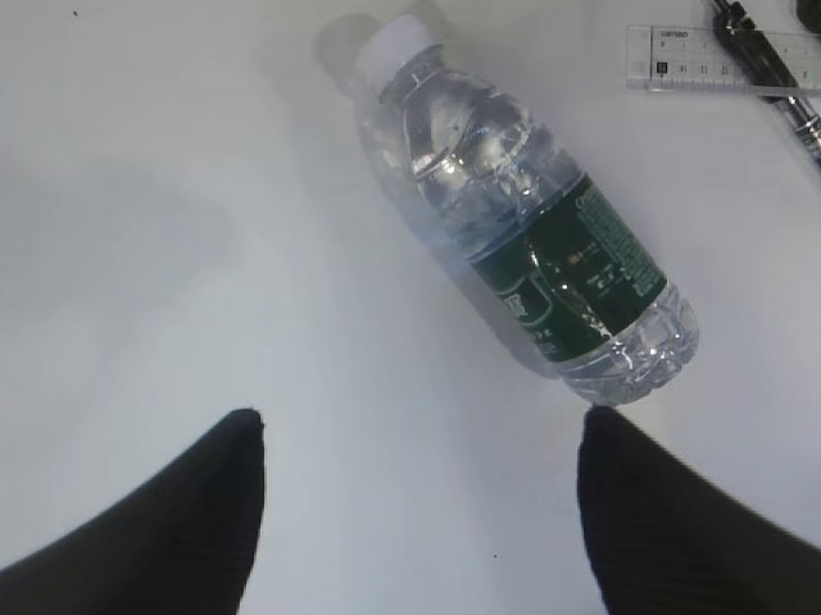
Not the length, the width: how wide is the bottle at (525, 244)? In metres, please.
0.056

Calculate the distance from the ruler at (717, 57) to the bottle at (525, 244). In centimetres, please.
14.5

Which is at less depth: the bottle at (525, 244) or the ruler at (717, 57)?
bottle

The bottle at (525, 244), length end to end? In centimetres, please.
17.5

